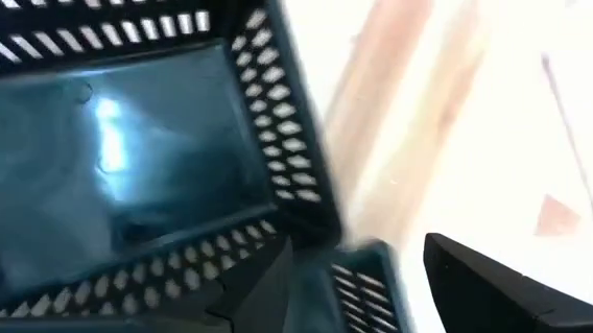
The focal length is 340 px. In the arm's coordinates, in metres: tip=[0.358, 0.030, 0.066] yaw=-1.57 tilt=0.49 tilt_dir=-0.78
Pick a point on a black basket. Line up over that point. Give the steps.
Black basket: at (148, 98)
Where the gripper would land: (317, 234)
Gap right in the picture: about -0.071 m
Gap up in the picture: about 0.063 m
Picture right, in the arm's axes = (cos(yaw), sin(yaw)) = (cos(-1.57), sin(-1.57)) = (0.001, -1.000)
Picture up, in the arm's axes = (-sin(yaw), cos(yaw)) = (1.000, 0.001)
Move = gap right * picture right + gap up * picture up = -0.071 * (0.001, -1.000) + 0.063 * (1.000, 0.001) = (0.063, 0.071) m
Target = tip + move = (0.358, 0.030) + (0.063, 0.071) = (0.421, 0.101) m
Distance to move = sqrt(0.063^2 + 0.071^2) = 0.095 m
Lined up before the move (within 0.02 m)? 0.095 >= 0.02, so no
